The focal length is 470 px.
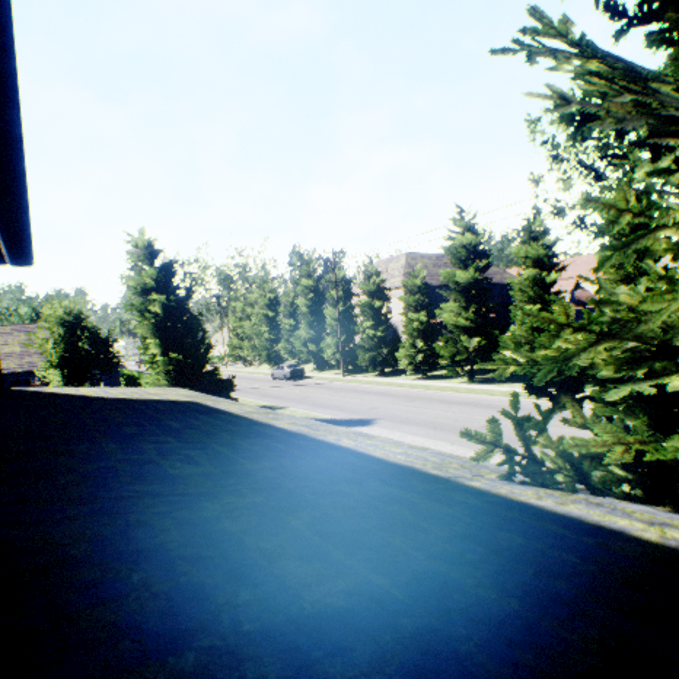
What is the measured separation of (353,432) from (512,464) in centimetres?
351

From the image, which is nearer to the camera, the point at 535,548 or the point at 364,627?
the point at 364,627

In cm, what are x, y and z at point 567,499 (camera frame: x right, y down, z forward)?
(189, 133, 380)

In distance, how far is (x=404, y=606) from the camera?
66.1 inches

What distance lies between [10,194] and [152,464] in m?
4.94

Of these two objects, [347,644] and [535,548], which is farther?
[535,548]

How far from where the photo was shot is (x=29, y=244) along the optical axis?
9366 mm

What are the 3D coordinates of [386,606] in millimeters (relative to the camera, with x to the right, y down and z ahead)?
(179, 1007, 1667)

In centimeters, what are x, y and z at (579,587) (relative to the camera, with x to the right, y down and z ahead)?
(107, 111, 200)

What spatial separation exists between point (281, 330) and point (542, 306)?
3489 centimetres

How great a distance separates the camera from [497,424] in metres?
4.39

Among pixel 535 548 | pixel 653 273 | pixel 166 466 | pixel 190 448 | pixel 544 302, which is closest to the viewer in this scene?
pixel 535 548

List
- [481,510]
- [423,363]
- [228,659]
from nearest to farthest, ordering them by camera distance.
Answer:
[228,659], [481,510], [423,363]

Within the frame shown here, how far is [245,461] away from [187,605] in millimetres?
2645

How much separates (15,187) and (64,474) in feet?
15.7

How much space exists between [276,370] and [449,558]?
46.1 metres

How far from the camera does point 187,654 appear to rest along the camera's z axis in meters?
1.41

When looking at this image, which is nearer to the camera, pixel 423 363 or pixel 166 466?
pixel 166 466

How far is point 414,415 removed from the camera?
2326 cm

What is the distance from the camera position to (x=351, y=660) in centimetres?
141

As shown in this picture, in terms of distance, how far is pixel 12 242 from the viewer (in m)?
9.04

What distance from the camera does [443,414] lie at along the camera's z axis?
23.0 meters

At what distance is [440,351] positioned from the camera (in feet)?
108
